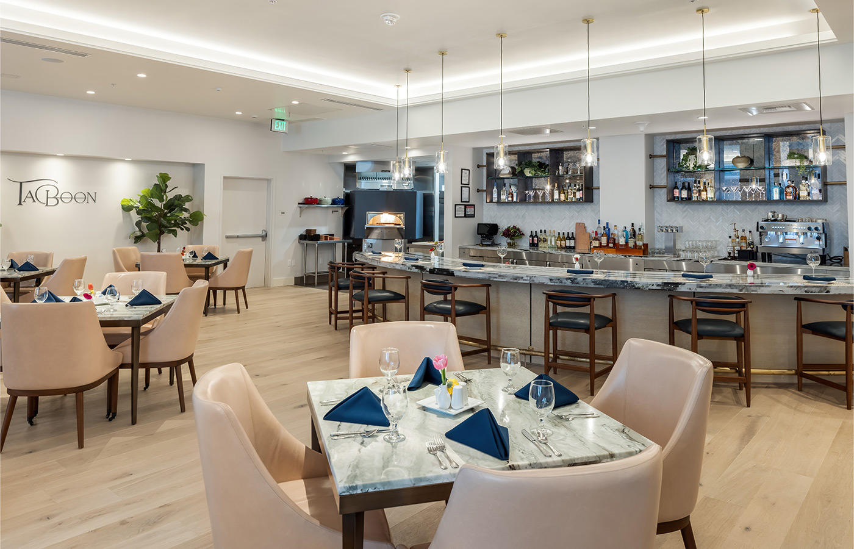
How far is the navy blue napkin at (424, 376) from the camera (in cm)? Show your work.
Edge pixels: (409, 383), (441, 382)
Actual size across the line of sight ~ 13.5 cm
Apparent size = sqrt((441 - 409)**2 + (383 - 382)**2) = 32 px
Focal length ~ 540 px
Distance = focal length * actual size / apparent size = 540 * 13.5 / 32 = 227.8 cm
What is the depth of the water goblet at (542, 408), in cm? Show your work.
Edge pixels: (542, 379), (542, 441)
Actual size across the line of sight ~ 19.3 cm
Apparent size = 441 - 379 = 62 px
Distance = focal length * actual size / apparent size = 540 * 19.3 / 62 = 168.1 cm
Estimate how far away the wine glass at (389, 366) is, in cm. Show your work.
Edge pixels: (388, 347), (388, 384)
Actual size across the line of sight ~ 13.2 cm
Apparent size = 384 - 347 = 37 px
Distance = focal length * actual size / apparent size = 540 * 13.2 / 37 = 192.6 cm
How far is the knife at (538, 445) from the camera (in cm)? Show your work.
Edge pixels: (522, 429), (550, 457)
Actual size across the line of sight ~ 12.1 cm
Apparent size = sqrt((550 - 522)**2 + (457 - 429)**2) = 40 px
Distance = focal length * actual size / apparent size = 540 * 12.1 / 40 = 163.3 cm
